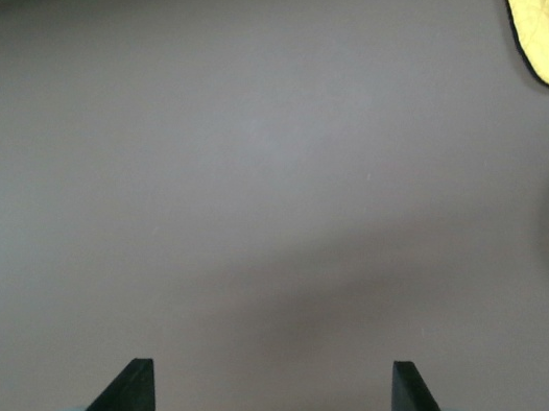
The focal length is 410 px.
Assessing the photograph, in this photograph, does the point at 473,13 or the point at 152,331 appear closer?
the point at 473,13

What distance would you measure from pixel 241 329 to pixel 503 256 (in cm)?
34.8

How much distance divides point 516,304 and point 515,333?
3.9cm

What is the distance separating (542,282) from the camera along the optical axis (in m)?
0.49

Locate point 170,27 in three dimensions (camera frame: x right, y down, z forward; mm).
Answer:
(-125, -216, 504)

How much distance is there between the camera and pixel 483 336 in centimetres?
50.1

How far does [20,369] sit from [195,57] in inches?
18.56

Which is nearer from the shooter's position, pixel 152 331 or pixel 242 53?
pixel 242 53

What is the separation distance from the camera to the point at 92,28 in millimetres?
512

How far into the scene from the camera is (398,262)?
0.50 m

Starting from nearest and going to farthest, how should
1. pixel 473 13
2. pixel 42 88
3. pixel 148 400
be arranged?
pixel 148 400, pixel 473 13, pixel 42 88

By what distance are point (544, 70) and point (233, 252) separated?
0.43 m

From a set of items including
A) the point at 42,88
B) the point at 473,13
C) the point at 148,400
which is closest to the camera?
the point at 148,400

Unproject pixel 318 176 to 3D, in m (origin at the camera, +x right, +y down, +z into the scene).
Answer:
(0.056, -0.035, 0.502)

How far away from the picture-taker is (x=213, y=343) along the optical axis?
0.53 meters

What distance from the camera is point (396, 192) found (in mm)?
496

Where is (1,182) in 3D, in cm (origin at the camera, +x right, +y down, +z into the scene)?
(-34.7, -3.0, 53.6)

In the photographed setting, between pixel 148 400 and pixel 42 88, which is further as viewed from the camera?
pixel 42 88

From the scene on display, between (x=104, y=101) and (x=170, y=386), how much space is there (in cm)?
37.7

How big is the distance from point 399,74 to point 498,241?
243 millimetres

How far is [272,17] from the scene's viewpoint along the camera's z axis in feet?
1.62

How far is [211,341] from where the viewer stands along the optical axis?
1.731ft

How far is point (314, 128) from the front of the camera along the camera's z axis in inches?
19.61
